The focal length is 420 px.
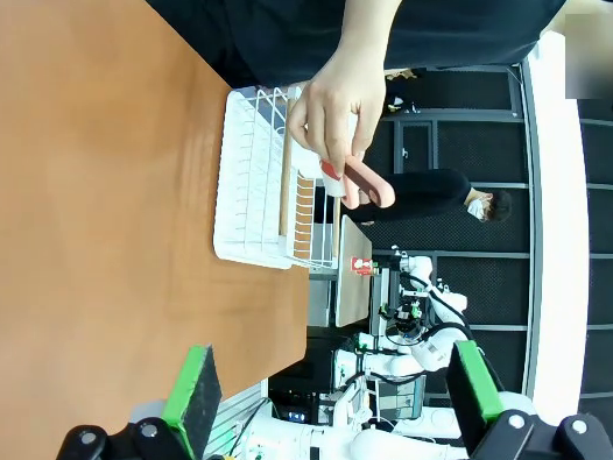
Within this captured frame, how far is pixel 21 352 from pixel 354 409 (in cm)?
234.1

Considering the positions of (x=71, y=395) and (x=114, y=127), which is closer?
(x=71, y=395)

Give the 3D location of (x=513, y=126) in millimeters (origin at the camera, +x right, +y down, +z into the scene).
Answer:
(2613, -1334, 4825)

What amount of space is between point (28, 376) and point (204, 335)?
368mm

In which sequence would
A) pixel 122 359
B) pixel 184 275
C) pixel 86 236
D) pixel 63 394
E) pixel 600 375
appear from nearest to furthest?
pixel 63 394 < pixel 86 236 < pixel 122 359 < pixel 184 275 < pixel 600 375

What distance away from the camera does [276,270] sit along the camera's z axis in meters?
1.019

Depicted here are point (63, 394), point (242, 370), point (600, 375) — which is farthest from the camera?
point (600, 375)

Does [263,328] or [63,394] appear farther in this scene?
[263,328]

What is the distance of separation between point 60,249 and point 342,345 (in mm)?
1987

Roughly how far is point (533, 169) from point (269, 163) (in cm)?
475.4

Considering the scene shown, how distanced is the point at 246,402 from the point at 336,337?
3.898 feet

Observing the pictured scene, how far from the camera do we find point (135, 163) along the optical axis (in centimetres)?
50.8

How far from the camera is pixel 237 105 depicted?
0.772 metres

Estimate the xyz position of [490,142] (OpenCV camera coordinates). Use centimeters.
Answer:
(228.9, -110.7, 488.5)

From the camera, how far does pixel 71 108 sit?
1.277 ft

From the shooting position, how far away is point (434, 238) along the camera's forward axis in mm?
4863

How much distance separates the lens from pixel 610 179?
4.316 m

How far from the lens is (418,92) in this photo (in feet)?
16.851

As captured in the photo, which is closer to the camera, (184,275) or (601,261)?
(184,275)

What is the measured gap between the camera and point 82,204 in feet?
1.366

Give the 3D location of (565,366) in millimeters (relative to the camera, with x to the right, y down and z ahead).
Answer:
(3122, 1649, 4257)

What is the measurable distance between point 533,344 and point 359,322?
2909mm

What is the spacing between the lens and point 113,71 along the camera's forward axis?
448 millimetres
